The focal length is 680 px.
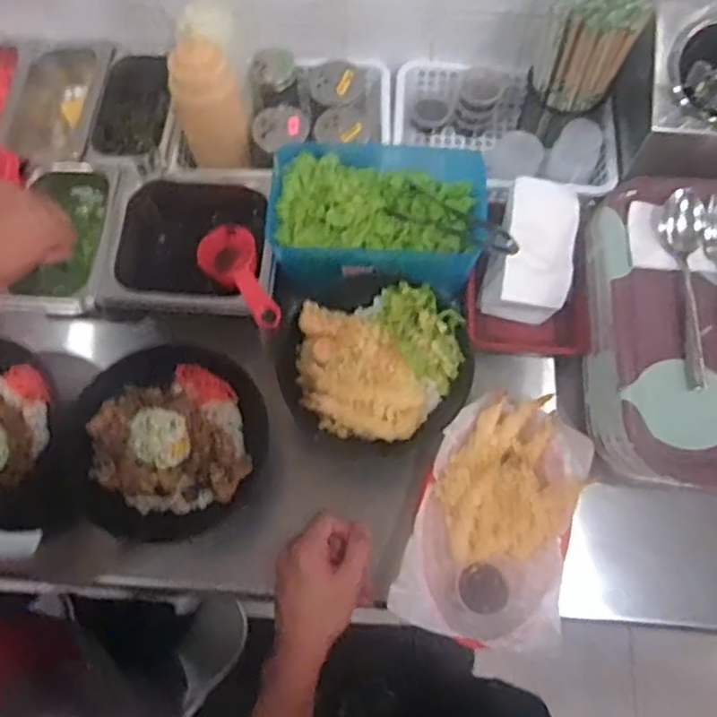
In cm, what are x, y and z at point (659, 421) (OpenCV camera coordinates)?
(26.8, 5.6, 60.4)

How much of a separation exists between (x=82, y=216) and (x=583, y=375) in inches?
22.18

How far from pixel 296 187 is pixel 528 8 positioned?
0.312 m

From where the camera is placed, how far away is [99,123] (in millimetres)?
768

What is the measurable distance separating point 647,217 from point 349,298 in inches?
12.06

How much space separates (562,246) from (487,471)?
240 mm

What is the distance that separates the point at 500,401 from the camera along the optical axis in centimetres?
64.8

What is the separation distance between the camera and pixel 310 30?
0.766 m

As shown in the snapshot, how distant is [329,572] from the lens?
23.32 inches

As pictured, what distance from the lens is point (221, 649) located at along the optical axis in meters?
1.289

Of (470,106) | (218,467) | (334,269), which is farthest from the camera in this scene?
(470,106)

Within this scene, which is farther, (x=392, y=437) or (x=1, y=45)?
(x=1, y=45)

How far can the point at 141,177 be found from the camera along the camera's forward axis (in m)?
0.717

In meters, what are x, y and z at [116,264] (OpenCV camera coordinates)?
(-0.247, -0.096, 0.691)

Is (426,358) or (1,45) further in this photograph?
(1,45)

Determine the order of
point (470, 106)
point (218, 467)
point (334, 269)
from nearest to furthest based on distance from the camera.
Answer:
point (218, 467) → point (334, 269) → point (470, 106)

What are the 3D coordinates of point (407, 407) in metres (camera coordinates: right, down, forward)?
(0.046, 0.046, 0.632)

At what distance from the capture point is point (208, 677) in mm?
1256

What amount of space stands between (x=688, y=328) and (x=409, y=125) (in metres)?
0.395

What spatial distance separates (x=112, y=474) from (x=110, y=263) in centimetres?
21.5

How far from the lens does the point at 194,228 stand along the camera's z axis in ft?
2.438

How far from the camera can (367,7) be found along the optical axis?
743mm

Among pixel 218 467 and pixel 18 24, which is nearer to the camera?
pixel 218 467
